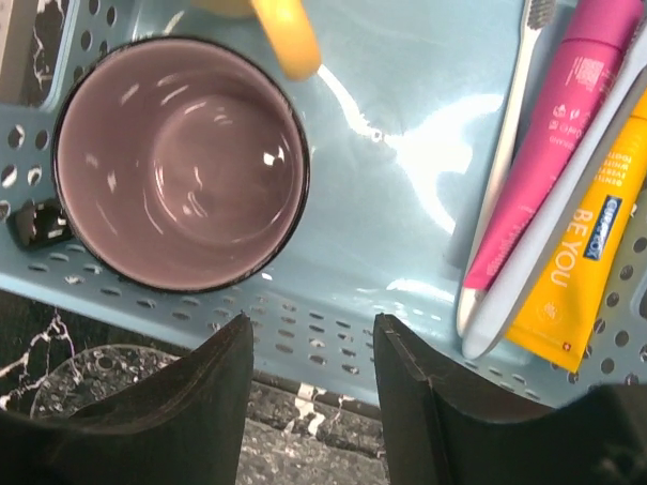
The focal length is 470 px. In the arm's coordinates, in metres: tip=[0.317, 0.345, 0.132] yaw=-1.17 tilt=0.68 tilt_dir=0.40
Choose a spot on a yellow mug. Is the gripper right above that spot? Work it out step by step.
Yellow mug: at (297, 63)
Going straight down, the gripper lands at: (302, 255)
Gap right in the image ≈ 0.002 m
Gap up in the image ≈ 0.081 m
Image right, in the arm's axes = (cos(yaw), sin(yaw)) = (cos(-1.17), sin(-1.17)) = (0.390, -0.921)
Image up, in the arm's axes = (-sin(yaw), cos(yaw)) = (0.921, 0.390)
Move = gap right * image right + gap up * image up = 0.002 * (0.390, -0.921) + 0.081 * (0.921, 0.390) = (0.075, 0.030) m
Target = tip + move = (0.317, 0.345) + (0.075, 0.030) = (0.392, 0.375) m
Length of the move = sqrt(0.075^2 + 0.030^2) = 0.081 m
Lined up (within 0.02 m)? 0.081 >= 0.02, so no
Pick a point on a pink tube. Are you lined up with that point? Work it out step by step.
Pink tube: at (587, 59)
Going straight down, the gripper lands at: (302, 255)
Gap right in the image ≈ 0.132 m
Gap up in the image ≈ 0.096 m
Image right, in the arm's axes = (cos(yaw), sin(yaw)) = (cos(-1.17), sin(-1.17)) = (0.390, -0.921)
Image up, in the arm's axes = (-sin(yaw), cos(yaw)) = (0.921, 0.390)
Move = gap right * image right + gap up * image up = 0.132 * (0.390, -0.921) + 0.096 * (0.921, 0.390) = (0.140, -0.084) m
Target = tip + move = (0.317, 0.345) + (0.140, -0.084) = (0.457, 0.261) m
Length of the move = sqrt(0.140^2 + (-0.084)^2) = 0.163 m
Lined up (within 0.02 m)? 0.163 >= 0.02, so no
